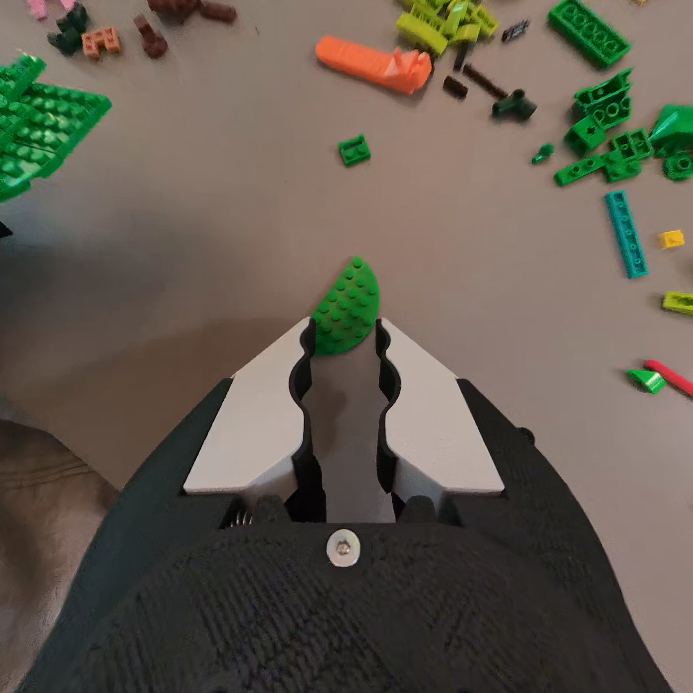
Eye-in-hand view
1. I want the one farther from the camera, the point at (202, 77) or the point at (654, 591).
the point at (202, 77)
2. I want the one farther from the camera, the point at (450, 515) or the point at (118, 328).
the point at (118, 328)
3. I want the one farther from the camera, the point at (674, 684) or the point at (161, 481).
the point at (674, 684)
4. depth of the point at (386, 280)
16.7 centimeters
